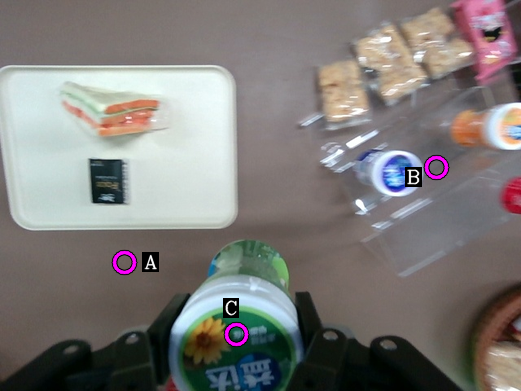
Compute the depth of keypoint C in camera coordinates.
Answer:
approx. 12 cm
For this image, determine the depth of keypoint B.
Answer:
approx. 54 cm
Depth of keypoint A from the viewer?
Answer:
approx. 55 cm
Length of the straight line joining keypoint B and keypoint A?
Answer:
approx. 57 cm
